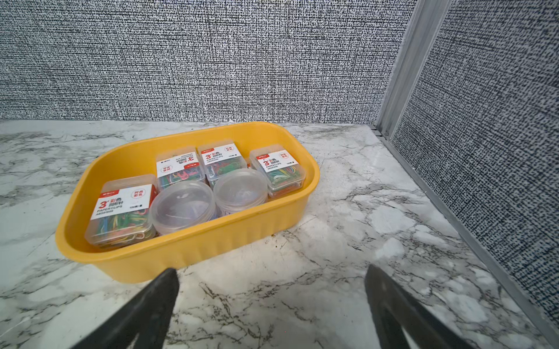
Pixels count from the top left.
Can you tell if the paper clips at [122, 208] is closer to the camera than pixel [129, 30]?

yep

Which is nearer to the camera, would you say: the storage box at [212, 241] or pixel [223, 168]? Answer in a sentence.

The nearer one is the storage box at [212, 241].

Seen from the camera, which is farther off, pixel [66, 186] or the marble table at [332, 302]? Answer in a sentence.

I'd go with pixel [66, 186].

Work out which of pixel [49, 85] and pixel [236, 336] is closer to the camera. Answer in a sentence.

Pixel [236, 336] is closer to the camera.

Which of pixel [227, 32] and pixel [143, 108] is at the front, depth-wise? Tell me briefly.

Going with pixel [227, 32].

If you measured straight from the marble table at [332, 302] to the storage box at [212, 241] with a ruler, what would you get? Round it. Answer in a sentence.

The distance is about 12 centimeters.

